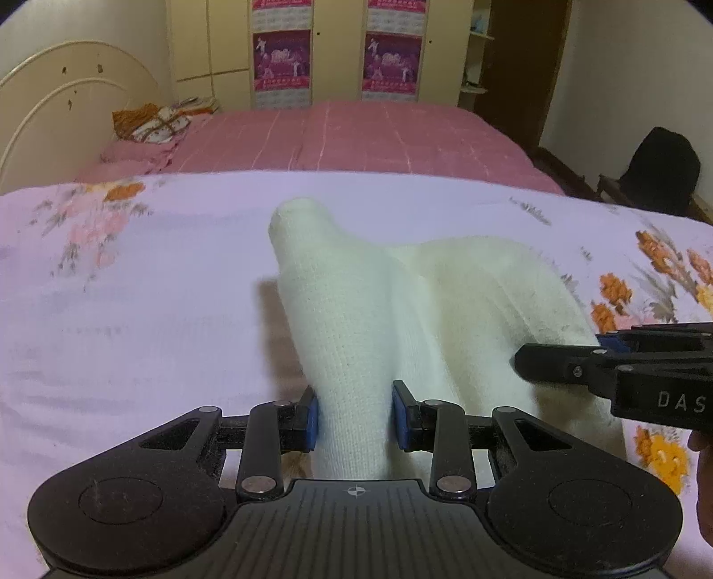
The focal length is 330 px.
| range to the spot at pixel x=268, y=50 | 160.2 centimetres. |
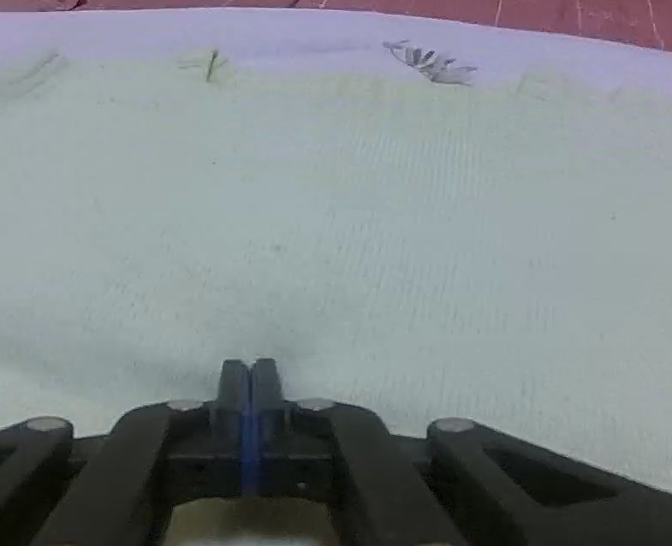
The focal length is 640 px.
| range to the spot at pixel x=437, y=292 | 17.7 centimetres. |
